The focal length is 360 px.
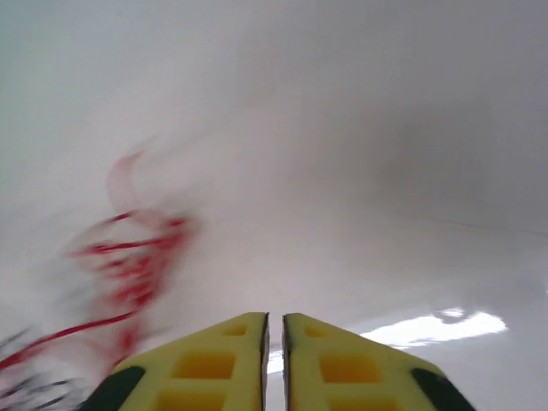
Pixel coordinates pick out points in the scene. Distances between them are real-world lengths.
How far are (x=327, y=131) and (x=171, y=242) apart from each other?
0.292 ft

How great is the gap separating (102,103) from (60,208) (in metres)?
0.067

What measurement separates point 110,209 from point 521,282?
0.176 metres

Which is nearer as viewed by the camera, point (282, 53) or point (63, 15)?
point (282, 53)

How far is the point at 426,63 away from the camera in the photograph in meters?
0.112

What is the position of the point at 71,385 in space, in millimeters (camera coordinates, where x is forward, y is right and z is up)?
(220, -127, -112)

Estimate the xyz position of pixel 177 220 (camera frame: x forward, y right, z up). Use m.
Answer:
(0.163, -0.044, -0.007)

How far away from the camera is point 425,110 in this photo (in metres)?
0.115

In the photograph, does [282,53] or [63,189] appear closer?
[282,53]

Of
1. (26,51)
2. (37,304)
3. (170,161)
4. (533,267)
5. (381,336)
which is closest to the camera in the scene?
(533,267)

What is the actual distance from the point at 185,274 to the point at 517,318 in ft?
0.430

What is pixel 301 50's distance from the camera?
0.127 metres

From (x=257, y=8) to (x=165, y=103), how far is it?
0.055 metres

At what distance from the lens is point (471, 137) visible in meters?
0.111

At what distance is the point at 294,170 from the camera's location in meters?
0.136

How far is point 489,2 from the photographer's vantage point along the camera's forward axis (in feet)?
0.338

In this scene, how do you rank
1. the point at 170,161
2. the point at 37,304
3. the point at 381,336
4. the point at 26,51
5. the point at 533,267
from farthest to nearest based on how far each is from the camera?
the point at 37,304, the point at 26,51, the point at 170,161, the point at 381,336, the point at 533,267

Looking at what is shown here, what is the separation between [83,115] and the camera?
17.5 centimetres

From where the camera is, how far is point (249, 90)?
138mm

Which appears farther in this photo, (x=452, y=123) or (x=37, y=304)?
(x=37, y=304)

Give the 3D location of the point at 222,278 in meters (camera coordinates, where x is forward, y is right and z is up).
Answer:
(0.159, -0.023, -0.033)

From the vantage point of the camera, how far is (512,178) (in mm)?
109

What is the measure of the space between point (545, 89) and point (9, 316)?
1.003ft
